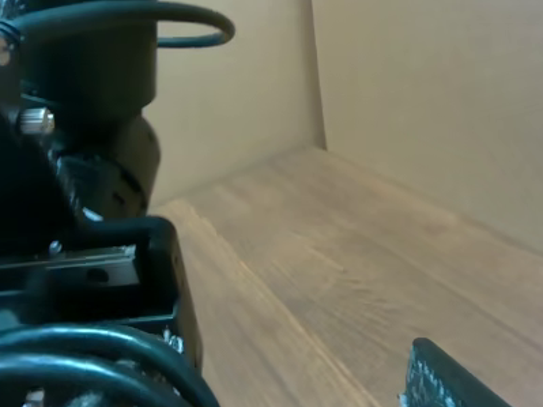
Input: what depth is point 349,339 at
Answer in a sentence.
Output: It's about 604 mm away.
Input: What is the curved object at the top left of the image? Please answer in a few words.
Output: A looped black cable
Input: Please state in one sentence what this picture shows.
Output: The picture shows black mechanical equipment on the left and a dark, pointed part at the lower right, in front of an otherwise empty corner where plain beige walls meet.
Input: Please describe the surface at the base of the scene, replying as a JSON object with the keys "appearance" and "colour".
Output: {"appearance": "wood grain", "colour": "brown"}
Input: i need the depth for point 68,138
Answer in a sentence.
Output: It's about 170 mm away.
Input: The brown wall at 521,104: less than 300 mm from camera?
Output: No
